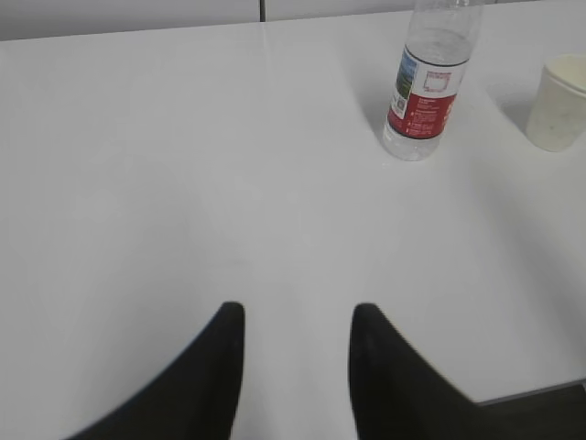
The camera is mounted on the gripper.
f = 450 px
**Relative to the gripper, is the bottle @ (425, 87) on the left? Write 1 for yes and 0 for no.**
0

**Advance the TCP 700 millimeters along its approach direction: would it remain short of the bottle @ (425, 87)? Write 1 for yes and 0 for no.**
0

